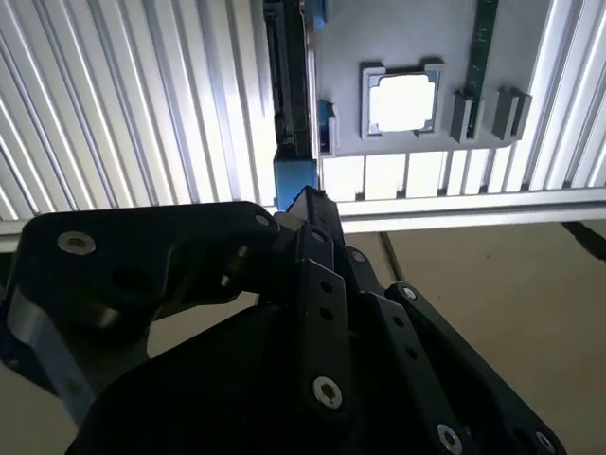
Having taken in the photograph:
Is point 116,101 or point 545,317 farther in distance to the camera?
point 545,317

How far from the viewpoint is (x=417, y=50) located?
283mm

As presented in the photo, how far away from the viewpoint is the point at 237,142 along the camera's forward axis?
1.099 ft

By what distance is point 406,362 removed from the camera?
3.13 inches

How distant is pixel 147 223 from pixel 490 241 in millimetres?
1375

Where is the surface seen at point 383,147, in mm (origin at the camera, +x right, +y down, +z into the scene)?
(72, -68, 326)

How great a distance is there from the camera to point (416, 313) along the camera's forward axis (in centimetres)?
10.9

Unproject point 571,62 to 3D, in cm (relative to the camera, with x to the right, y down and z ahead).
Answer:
(21.3, -12.9, 29.2)

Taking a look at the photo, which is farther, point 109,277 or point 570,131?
point 570,131

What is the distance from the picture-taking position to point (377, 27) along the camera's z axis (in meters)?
0.275

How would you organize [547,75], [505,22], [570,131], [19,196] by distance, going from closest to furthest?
[505,22], [547,75], [570,131], [19,196]

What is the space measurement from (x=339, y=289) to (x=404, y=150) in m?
0.258

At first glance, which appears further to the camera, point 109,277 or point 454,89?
point 454,89

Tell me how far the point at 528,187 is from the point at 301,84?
29.3cm

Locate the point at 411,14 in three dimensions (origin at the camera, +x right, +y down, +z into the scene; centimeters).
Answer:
(8.0, -15.3, 27.1)

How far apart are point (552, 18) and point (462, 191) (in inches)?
5.90

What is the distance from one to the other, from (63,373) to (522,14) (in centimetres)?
33.9

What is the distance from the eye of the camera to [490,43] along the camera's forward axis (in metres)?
0.260

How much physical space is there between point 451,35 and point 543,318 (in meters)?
1.458

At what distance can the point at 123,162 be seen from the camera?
34.7 centimetres

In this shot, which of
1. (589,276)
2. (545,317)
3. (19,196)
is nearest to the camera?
(19,196)

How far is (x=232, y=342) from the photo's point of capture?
76 mm

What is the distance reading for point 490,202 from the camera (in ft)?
1.184
